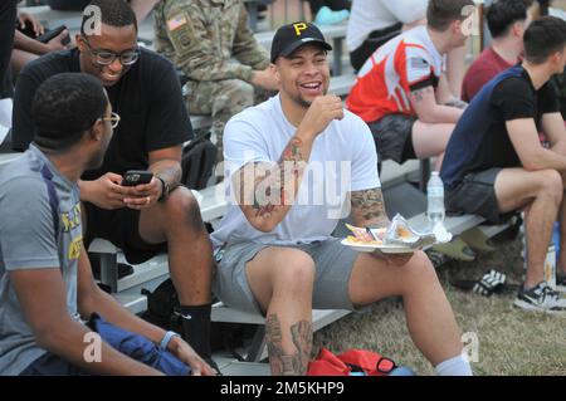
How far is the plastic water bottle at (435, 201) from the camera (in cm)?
588.7
